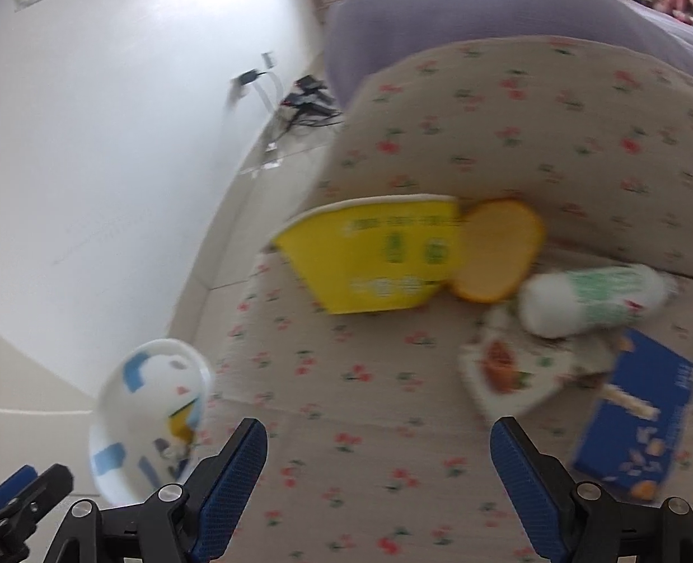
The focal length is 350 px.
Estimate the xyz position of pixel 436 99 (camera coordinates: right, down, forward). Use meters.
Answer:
(0.051, -0.112, 0.185)

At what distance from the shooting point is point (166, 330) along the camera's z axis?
693 millimetres

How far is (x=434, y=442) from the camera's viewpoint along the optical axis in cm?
17.6

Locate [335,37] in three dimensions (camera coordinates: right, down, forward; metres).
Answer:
(-0.015, -0.200, 0.230)

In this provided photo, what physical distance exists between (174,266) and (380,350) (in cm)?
68.7

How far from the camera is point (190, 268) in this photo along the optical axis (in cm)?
80.5

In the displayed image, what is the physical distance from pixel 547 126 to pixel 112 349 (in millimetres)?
710

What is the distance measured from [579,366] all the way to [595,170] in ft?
0.380

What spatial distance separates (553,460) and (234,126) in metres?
1.227

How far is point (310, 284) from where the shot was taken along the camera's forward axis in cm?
24.2

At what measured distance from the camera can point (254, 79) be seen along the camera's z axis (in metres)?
1.099

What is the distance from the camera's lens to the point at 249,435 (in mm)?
94

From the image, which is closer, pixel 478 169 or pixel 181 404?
pixel 478 169

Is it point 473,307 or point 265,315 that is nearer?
point 473,307

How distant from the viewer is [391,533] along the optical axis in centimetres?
15.0

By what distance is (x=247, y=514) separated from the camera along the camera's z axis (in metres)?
0.180

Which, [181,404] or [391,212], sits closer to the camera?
[391,212]
